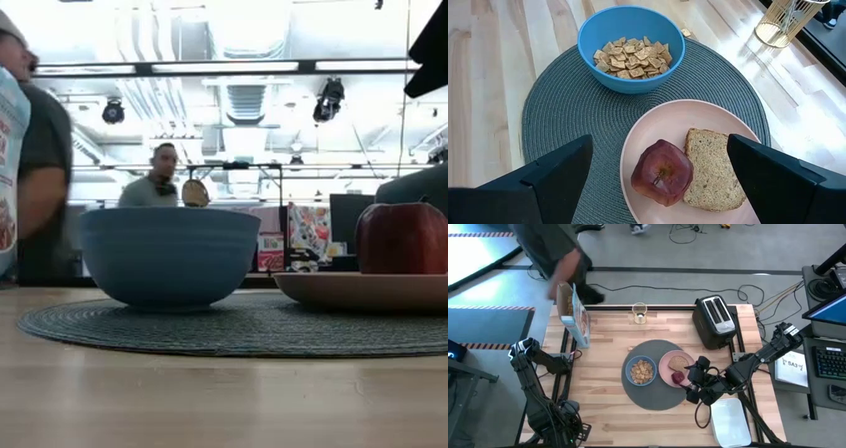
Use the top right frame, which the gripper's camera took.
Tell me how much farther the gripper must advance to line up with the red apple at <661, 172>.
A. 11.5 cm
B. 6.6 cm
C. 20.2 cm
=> B. 6.6 cm
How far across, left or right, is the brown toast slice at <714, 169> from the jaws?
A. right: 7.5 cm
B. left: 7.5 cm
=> A. right: 7.5 cm
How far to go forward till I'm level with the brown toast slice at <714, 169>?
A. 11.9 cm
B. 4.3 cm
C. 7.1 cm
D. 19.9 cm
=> A. 11.9 cm
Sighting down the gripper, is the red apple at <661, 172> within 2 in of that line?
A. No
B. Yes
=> A. No
